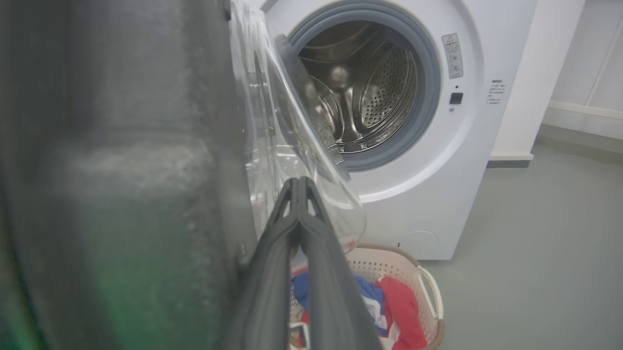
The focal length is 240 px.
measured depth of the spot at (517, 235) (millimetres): 777
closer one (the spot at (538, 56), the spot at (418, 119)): spot at (418, 119)
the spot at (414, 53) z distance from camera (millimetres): 451
